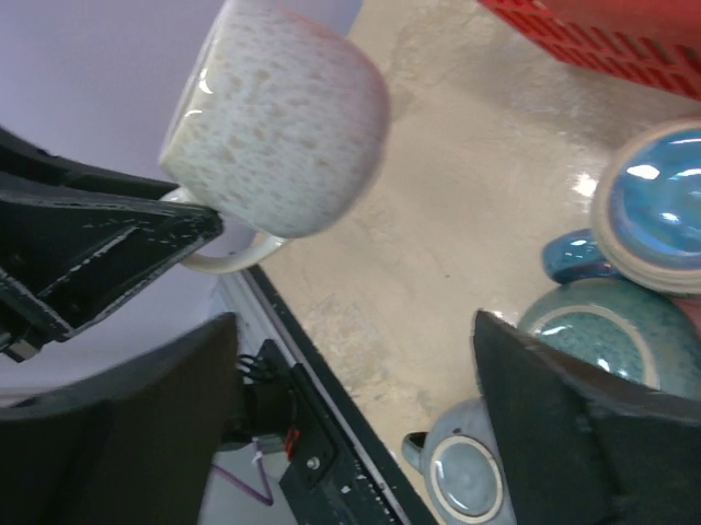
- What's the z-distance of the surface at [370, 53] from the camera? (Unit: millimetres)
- 548 mm
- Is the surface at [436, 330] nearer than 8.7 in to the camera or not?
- no
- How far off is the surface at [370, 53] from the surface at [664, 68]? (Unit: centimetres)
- 37.8 cm
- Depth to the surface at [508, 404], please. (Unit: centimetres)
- 11.4 cm
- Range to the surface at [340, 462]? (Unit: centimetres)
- 47.5 cm
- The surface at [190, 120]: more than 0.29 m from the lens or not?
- no
